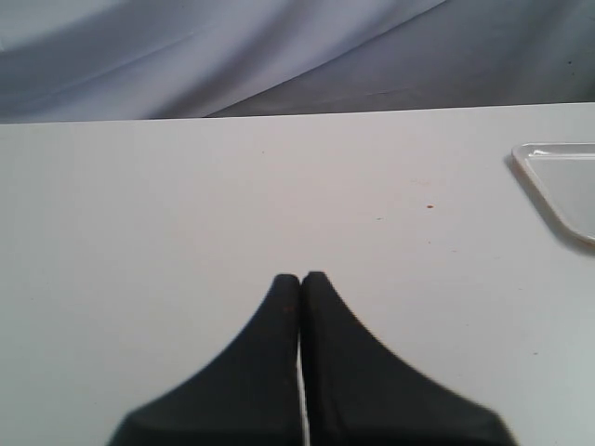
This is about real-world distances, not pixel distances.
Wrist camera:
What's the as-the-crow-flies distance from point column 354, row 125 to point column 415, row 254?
approximately 26.5 cm

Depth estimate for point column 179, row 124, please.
approximately 64.4 cm

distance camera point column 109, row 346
approximately 32.9 cm

